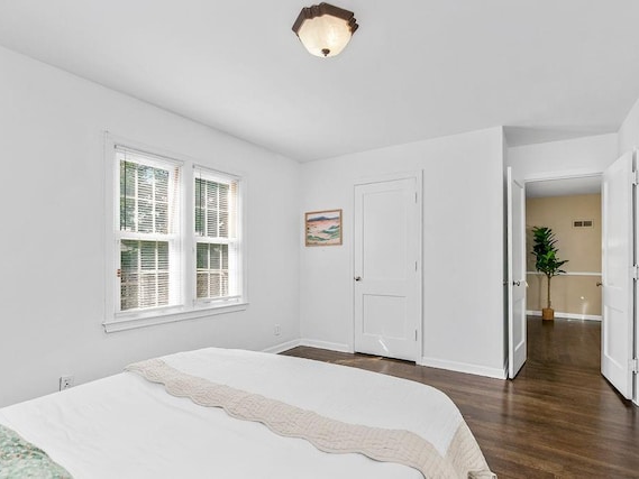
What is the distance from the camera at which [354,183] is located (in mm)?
4518

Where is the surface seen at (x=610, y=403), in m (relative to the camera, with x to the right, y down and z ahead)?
(2.37, 1.34, 2.90)

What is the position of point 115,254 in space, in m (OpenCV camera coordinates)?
(-1.63, 0.12, 2.81)

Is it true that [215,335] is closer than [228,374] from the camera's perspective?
No

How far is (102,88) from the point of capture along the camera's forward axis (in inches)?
108

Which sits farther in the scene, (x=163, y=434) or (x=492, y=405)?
(x=492, y=405)

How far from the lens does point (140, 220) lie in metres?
3.04

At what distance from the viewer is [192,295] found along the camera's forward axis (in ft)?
11.2

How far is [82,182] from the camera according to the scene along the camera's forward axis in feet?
8.58

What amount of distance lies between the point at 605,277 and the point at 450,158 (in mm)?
1952

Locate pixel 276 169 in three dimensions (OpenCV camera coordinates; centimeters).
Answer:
(-55, -90, 456)

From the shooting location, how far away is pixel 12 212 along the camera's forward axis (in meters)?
2.27

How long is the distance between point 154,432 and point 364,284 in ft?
11.2

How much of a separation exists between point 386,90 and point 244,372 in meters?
2.33

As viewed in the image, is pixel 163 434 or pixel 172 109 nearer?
pixel 163 434

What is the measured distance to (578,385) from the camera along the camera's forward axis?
329 centimetres

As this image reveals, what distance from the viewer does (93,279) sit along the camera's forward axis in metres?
2.66

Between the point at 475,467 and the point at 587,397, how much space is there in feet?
8.22

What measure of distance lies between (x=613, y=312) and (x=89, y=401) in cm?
416

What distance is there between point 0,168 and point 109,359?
151 cm

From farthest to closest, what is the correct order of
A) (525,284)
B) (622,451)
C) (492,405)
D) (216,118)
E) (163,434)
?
1. (525,284)
2. (216,118)
3. (492,405)
4. (622,451)
5. (163,434)

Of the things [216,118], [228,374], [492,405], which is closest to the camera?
[228,374]

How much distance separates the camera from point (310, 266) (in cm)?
484
